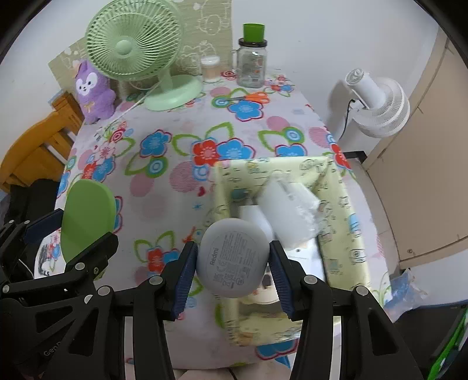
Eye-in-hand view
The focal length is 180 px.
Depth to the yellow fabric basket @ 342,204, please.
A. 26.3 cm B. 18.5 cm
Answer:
B. 18.5 cm
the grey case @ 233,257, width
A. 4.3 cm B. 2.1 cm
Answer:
A. 4.3 cm
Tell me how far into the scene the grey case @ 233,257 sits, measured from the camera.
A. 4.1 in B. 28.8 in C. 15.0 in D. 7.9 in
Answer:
A. 4.1 in
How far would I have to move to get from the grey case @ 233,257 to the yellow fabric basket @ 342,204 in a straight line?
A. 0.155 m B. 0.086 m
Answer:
A. 0.155 m
